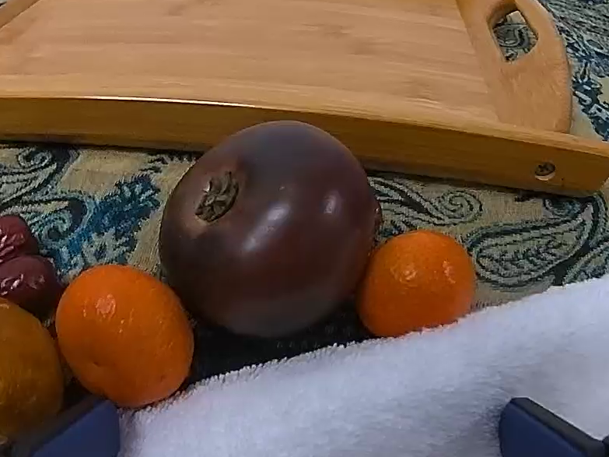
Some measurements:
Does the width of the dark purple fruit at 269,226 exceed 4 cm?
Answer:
Yes
